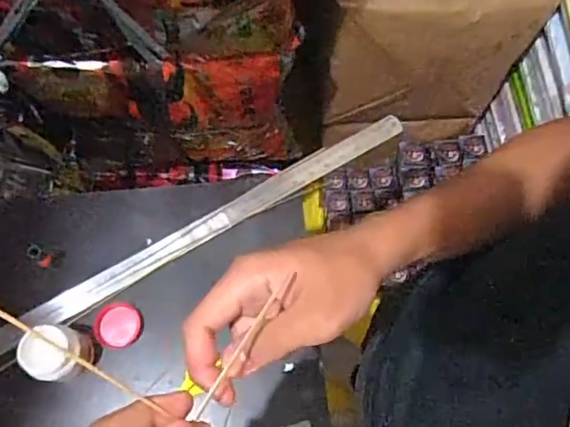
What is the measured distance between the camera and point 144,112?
859mm

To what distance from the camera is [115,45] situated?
707 millimetres

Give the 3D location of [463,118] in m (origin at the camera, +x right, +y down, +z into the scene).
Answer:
(0.402, -0.214, 1.210)

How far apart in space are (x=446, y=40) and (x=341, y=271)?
74.5cm

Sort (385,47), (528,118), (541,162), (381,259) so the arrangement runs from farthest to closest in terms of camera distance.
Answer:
(528,118)
(385,47)
(541,162)
(381,259)

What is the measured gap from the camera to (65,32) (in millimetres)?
678

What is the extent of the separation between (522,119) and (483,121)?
0.19m

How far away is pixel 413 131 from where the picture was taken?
4.079ft

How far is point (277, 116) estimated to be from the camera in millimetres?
929

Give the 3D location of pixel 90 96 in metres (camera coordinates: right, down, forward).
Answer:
(-0.290, -0.175, 0.818)

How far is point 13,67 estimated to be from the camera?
0.76m

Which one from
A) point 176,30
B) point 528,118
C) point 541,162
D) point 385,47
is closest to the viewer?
point 541,162

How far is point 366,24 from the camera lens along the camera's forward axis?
89.9 centimetres

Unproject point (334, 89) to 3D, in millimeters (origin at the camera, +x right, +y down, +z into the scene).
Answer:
(98, -245, 1068)

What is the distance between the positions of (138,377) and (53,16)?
0.43m

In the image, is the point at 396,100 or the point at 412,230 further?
the point at 396,100

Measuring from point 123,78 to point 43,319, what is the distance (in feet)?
1.14

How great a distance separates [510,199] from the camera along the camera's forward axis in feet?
1.27

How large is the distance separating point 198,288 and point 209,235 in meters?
0.07

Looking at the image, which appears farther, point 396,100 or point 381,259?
point 396,100

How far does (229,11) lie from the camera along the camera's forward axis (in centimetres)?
64.4

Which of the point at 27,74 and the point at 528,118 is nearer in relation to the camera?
the point at 27,74

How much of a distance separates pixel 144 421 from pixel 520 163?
0.31 meters
